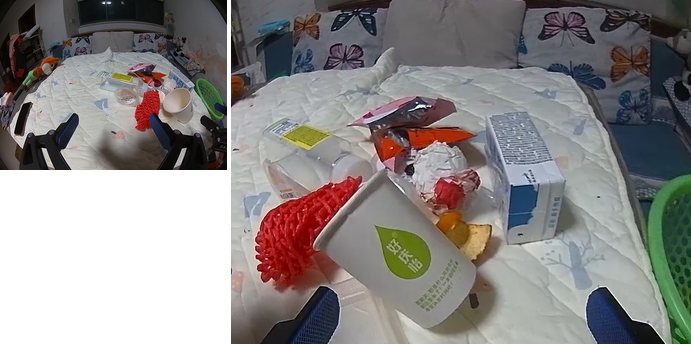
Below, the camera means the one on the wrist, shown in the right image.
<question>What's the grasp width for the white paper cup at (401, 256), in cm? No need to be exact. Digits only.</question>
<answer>5</answer>
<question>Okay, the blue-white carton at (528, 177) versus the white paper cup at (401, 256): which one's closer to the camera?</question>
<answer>white paper cup</answer>
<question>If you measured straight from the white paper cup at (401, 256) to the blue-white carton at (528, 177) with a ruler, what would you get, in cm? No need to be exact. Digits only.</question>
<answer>10</answer>
